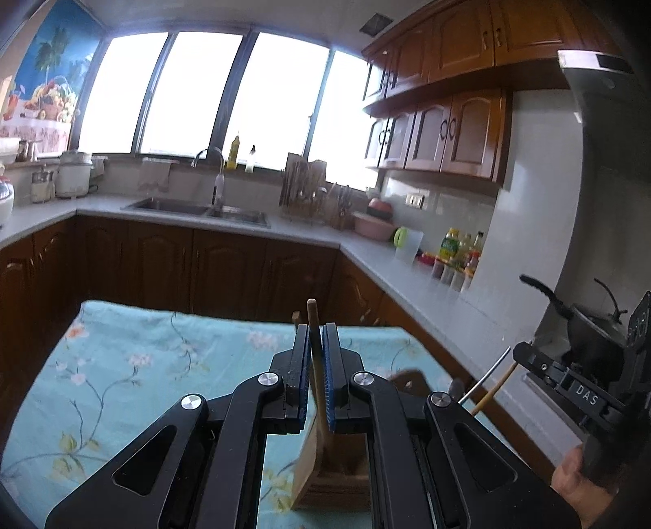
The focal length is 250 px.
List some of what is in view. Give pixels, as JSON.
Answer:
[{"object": "thin wooden stick", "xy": [313, 321]}]

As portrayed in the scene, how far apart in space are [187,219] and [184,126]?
995mm

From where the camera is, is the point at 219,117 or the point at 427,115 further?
the point at 219,117

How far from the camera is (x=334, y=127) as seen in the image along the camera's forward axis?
1.770 meters

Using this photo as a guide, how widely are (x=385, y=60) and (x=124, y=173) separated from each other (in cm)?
201.3

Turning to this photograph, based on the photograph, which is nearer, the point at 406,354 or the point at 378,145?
the point at 406,354

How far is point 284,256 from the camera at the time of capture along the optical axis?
1211 mm

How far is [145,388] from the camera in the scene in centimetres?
28.8

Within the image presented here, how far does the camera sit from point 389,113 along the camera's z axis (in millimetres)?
1453

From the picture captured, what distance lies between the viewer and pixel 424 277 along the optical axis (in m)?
1.088

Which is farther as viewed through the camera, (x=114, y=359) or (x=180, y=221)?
(x=180, y=221)

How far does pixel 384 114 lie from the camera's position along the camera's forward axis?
1501mm

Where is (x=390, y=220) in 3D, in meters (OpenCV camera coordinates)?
(0.554, -0.341, 1.729)

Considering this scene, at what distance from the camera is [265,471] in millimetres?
234

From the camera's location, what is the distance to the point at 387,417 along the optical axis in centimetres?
6.1

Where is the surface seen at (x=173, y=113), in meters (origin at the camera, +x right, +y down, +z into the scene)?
(-1.053, -1.165, 1.416)

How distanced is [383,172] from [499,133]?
123.3cm

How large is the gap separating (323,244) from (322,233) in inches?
7.12
